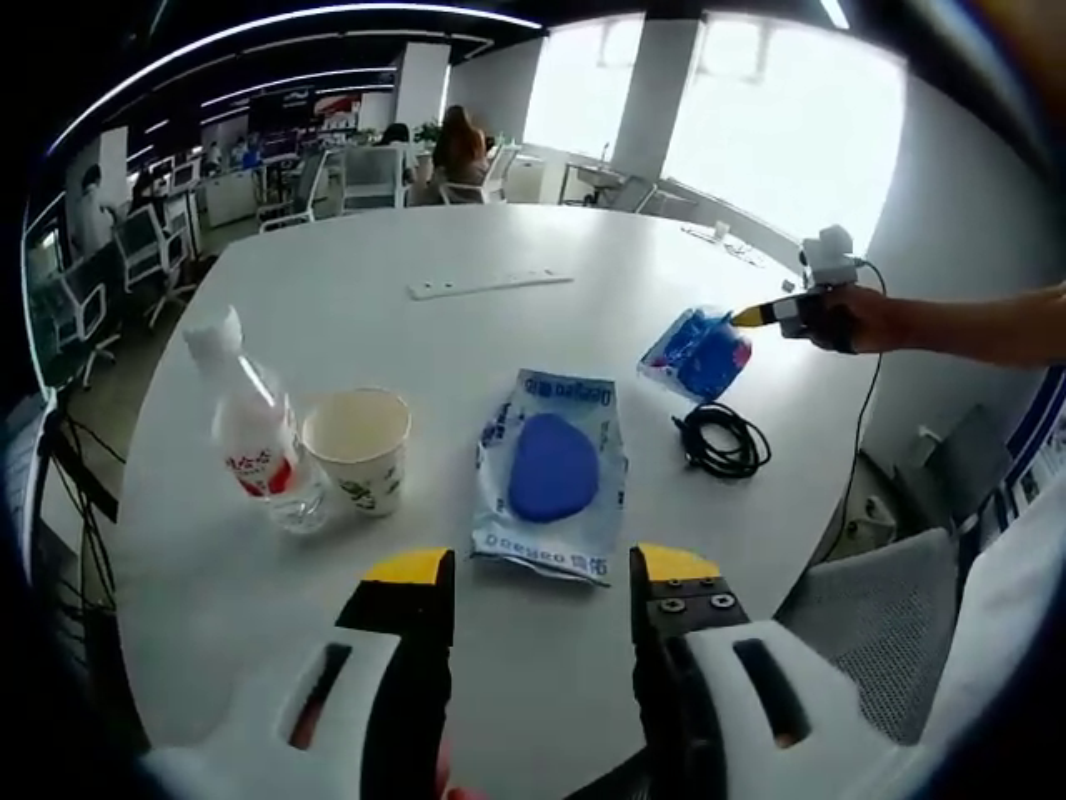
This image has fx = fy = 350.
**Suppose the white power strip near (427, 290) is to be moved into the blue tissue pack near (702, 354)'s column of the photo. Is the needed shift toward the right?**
Yes.

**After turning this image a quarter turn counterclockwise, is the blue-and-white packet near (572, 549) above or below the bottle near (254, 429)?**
Above.

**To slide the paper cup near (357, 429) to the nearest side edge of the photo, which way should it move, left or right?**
Left.

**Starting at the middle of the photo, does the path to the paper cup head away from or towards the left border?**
Towards.

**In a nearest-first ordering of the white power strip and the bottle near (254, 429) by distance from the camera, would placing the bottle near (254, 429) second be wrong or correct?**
Wrong.

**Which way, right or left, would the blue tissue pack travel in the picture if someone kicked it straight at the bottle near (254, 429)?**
Left.

